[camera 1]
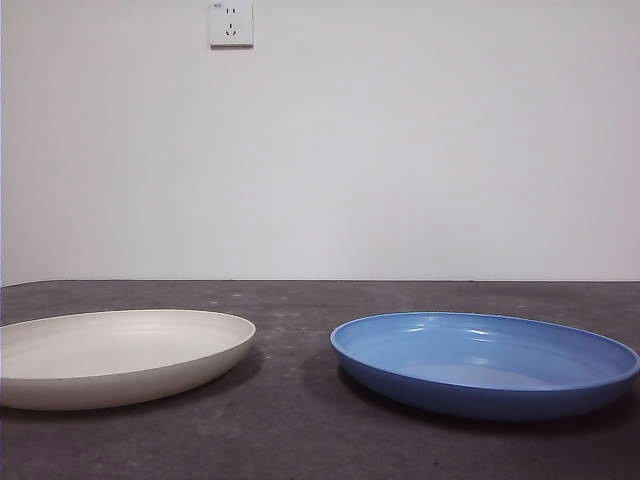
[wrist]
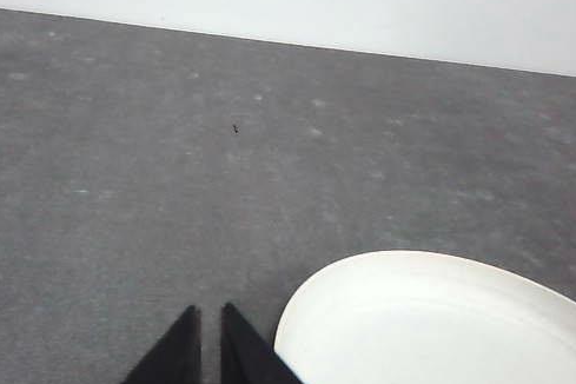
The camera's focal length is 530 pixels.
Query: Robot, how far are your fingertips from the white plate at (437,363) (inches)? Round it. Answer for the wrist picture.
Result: approx. 8 inches
